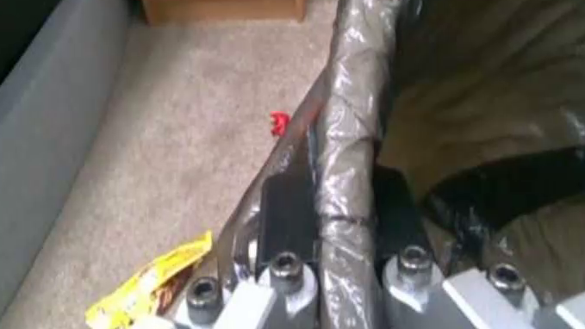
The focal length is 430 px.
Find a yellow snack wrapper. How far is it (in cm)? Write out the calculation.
Pixel: (152, 288)
Opposite edges: (140, 269), (167, 304)
Size in the image = √((167 - 140)² + (304 - 269)²) = 44 px
True size ≈ 6.0 cm
Depth = focal length × true size / size in the image = 430 × 6.0 / 44 = 58.6 cm
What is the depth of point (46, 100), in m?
0.69
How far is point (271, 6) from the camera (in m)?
1.00
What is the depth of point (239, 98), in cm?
85.3
